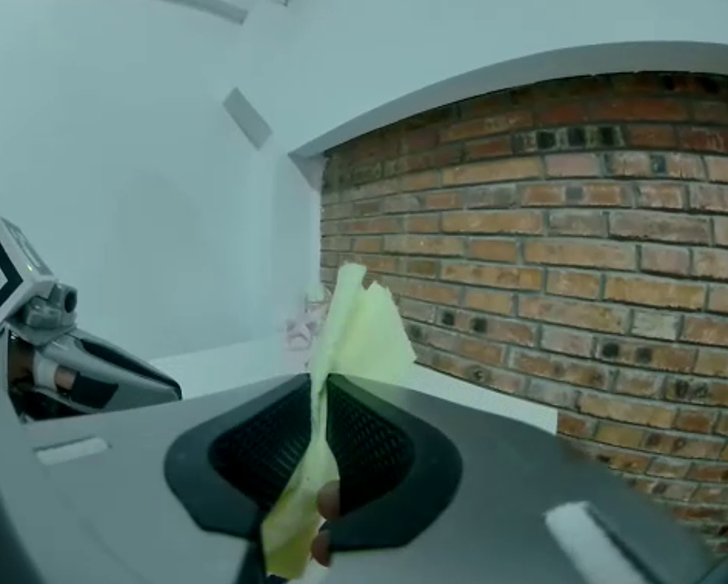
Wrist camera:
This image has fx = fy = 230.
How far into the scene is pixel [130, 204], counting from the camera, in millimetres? I'd say 470 millimetres.
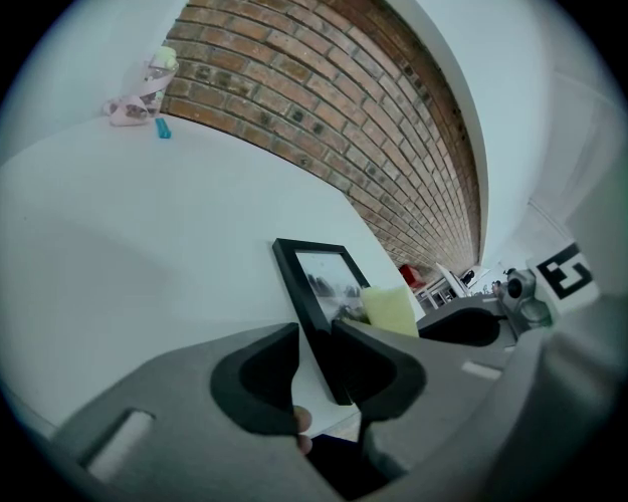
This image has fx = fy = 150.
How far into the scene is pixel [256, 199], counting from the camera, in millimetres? I'd say 197 millimetres.
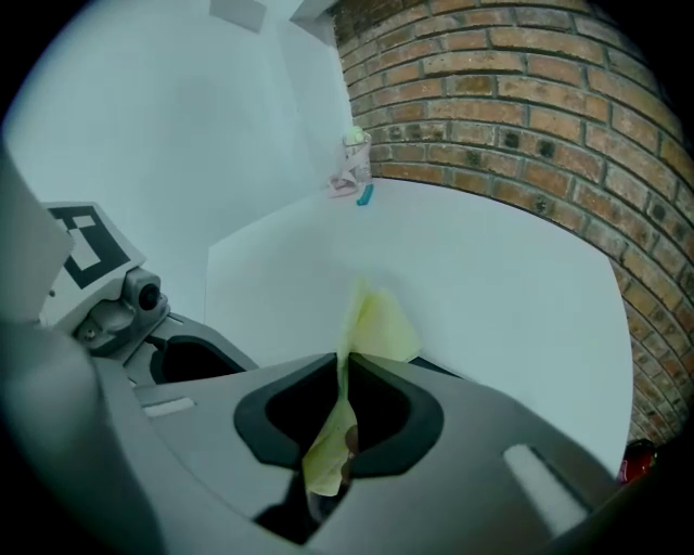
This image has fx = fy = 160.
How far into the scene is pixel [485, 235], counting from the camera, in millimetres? I'd say 207 millimetres.
